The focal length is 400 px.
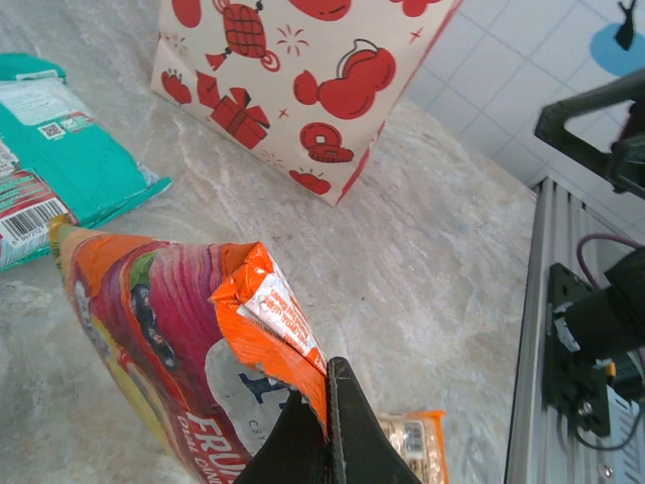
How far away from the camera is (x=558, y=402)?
1.160ft

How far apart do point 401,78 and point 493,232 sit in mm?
275

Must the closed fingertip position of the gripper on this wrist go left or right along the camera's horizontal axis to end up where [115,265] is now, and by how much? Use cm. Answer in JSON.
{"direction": "left", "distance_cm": 6.1}

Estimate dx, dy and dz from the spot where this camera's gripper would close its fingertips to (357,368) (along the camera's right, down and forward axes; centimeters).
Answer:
(2.6, 6.1, 20.2)

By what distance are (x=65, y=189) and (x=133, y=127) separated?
0.111m

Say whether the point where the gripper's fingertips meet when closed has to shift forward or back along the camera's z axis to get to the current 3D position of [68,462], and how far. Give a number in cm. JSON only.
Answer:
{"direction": "forward", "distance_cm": 10.3}

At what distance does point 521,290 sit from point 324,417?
17.00 inches

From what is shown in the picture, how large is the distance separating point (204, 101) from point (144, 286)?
0.283 meters

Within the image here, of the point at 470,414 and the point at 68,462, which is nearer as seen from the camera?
the point at 68,462

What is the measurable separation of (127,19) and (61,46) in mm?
91

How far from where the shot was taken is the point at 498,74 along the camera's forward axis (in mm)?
584

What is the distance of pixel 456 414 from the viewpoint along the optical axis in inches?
12.23

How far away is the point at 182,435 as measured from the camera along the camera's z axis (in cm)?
12.0

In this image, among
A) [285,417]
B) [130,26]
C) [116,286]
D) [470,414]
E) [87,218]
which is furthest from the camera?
[130,26]

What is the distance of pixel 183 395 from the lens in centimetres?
10.7

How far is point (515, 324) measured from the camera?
0.403 metres

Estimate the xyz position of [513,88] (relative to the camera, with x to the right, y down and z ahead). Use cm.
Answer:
(28.8, -23.3, 58.6)

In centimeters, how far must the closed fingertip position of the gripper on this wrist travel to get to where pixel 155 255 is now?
5.4

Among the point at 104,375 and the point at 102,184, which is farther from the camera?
the point at 102,184

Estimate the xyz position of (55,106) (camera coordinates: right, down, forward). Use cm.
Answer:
(-18.8, -9.7, 27.6)

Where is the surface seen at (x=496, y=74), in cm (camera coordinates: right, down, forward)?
(26.1, -25.3, 58.4)

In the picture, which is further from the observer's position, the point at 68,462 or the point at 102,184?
the point at 102,184

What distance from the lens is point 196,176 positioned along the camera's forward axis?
337 millimetres

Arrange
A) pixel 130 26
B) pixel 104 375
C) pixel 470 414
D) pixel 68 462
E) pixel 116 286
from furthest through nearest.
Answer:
pixel 130 26
pixel 470 414
pixel 104 375
pixel 68 462
pixel 116 286

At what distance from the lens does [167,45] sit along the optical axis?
13.06 inches

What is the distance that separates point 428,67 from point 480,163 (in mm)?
180

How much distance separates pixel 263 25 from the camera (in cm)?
26.4
